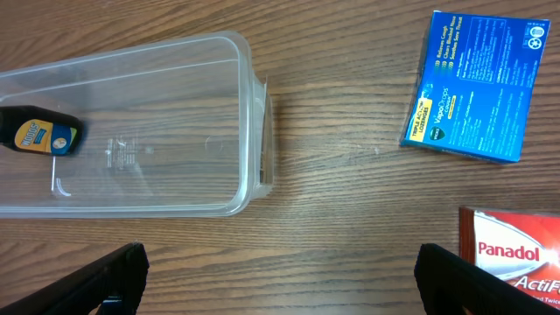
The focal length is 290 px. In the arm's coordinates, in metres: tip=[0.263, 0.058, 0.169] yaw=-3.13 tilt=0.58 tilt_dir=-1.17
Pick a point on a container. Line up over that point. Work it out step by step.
Container: at (168, 99)
Going straight down, the gripper lands at: (324, 213)
Gap right in the picture ≈ -0.180 m
Gap up in the picture ≈ 0.124 m
Picture right, in the arm's axes = (cos(yaw), sin(yaw)) = (cos(-3.13), sin(-3.13)) = (-1.000, -0.012)
Picture up, in the arm's axes = (-sin(yaw), cos(yaw)) = (0.012, -1.000)
Move = gap right · picture right + gap up · picture up = -0.180 · (-1.000, -0.012) + 0.124 · (0.012, -1.000) = (0.181, -0.122) m
Goal = tip + move = (0.263, 0.058) + (0.181, -0.122) = (0.444, -0.064) m
Distance to move = √(0.181² + (-0.122)²) = 0.218 m
Lined up before the move (within 0.02 m)? 0.218 ≥ 0.02, so no
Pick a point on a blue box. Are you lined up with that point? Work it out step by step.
Blue box: at (483, 52)
Going straight down, the gripper lands at: (324, 213)
Gap right in the picture ≈ 0.129 m
Gap up in the picture ≈ 0.131 m
Picture right, in the arm's axes = (cos(yaw), sin(yaw)) = (cos(-3.13), sin(-3.13)) = (-1.000, -0.012)
Picture up, in the arm's axes = (-sin(yaw), cos(yaw)) = (0.012, -1.000)
Move = gap right · picture right + gap up · picture up = 0.129 · (-1.000, -0.012) + 0.131 · (0.012, -1.000) = (-0.127, -0.133) m
Goal = tip + move = (0.263, 0.058) + (-0.127, -0.133) = (0.136, -0.075) m
Distance to move = √((-0.127)² + (-0.133)²) = 0.184 m
Lined up (within 0.02 m)? 0.184 ≥ 0.02, so no
